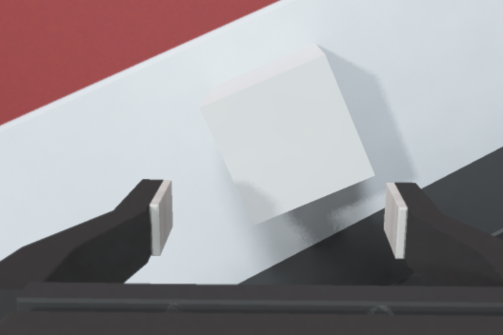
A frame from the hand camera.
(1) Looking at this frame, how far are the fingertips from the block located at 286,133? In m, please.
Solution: The gap is 0.039 m.
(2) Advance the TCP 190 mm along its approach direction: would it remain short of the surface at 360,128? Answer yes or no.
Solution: no
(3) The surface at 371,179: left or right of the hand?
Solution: I'm going with right.
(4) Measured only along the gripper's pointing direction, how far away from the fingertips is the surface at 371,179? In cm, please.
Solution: The surface at 371,179: 8.4 cm.
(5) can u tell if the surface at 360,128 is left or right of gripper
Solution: Confirmed: right.
